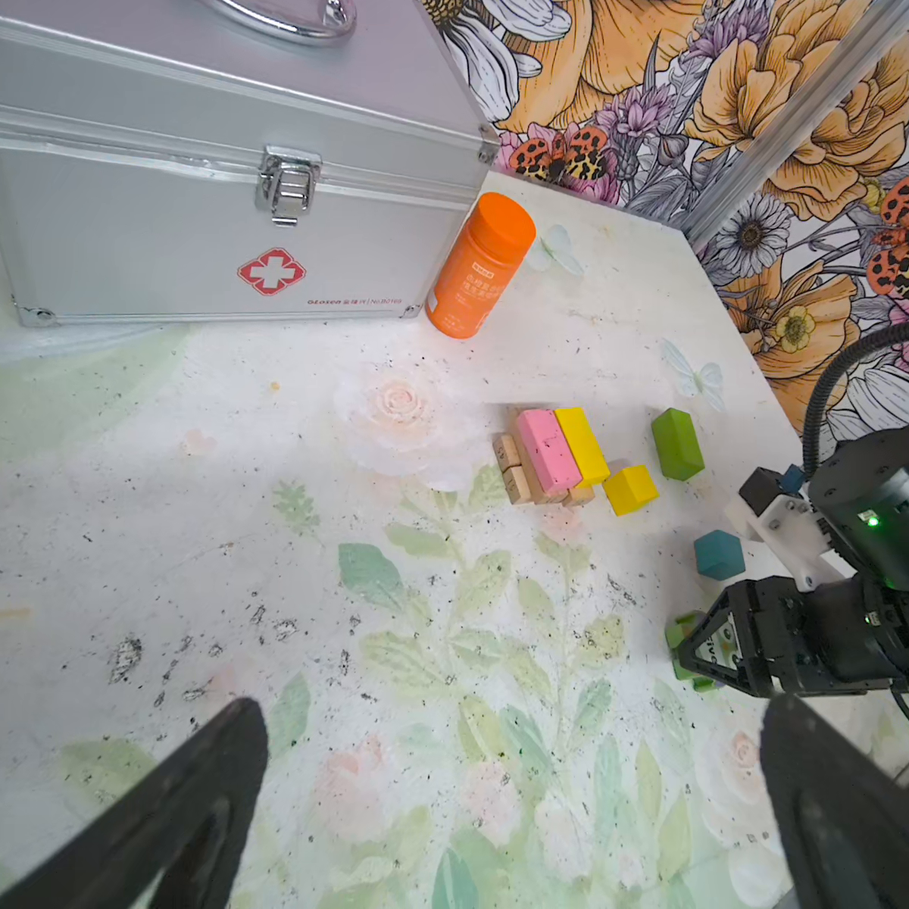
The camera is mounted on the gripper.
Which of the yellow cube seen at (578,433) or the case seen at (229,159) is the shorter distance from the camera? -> In this photo, of the yellow cube seen at (578,433) and the case seen at (229,159), the one closer to the camera is the case.
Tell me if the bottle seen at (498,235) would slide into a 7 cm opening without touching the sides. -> yep
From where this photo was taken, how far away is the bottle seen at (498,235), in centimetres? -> The range from the camera to the bottle seen at (498,235) is 37.8 cm.
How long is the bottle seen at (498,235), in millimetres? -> The span of the bottle seen at (498,235) along its longest direction is 116 mm.
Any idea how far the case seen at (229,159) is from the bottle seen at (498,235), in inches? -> The distance from the case seen at (229,159) to the bottle seen at (498,235) is 7.0 in.
